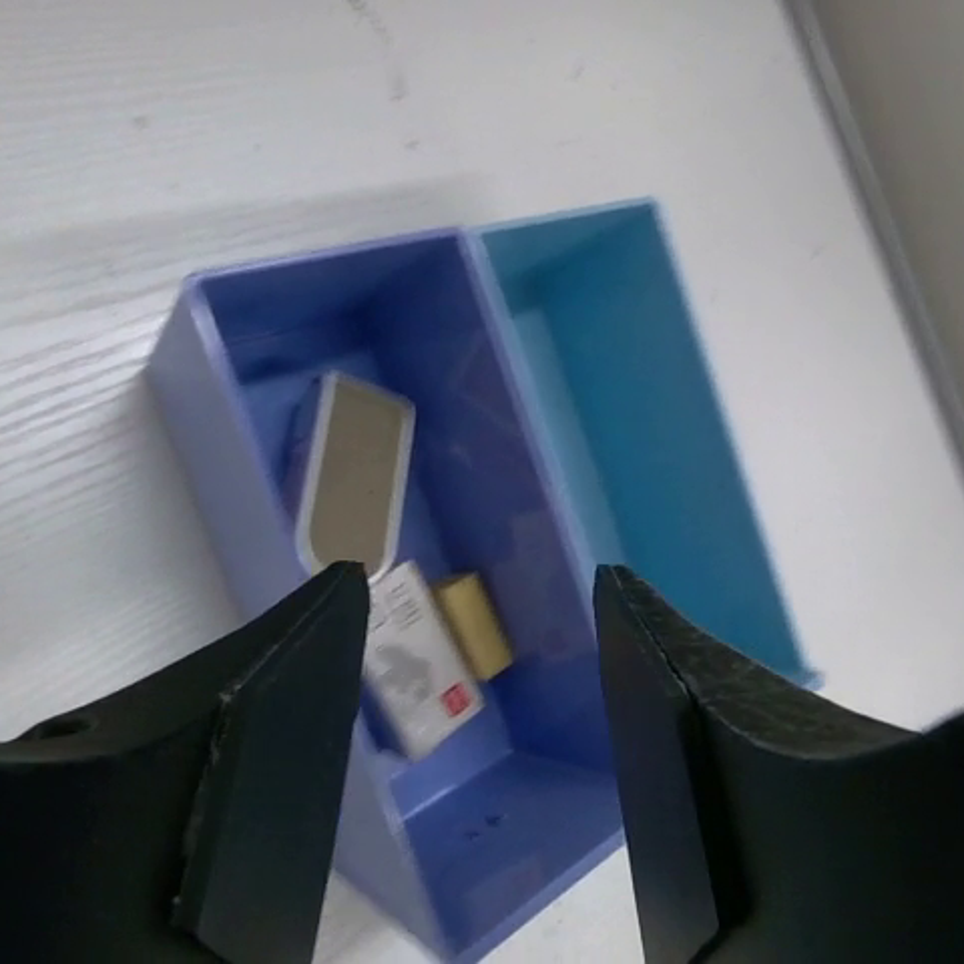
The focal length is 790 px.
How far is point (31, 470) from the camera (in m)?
0.207
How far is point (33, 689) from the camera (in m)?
0.201
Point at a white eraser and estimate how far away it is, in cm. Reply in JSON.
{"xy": [426, 691], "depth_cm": 23.9}
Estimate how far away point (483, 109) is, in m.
0.303
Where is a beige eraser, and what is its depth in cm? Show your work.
Position in the image: (460, 593)
Edge pixels: (452, 576), (494, 674)
Size in pixels = √((494 − 452)² + (674 − 576)²) = 107 px
True size ≈ 3.4 cm
Depth = focal length × true size ÷ size in pixels = 790 × 3.4 ÷ 107 = 25.1 cm
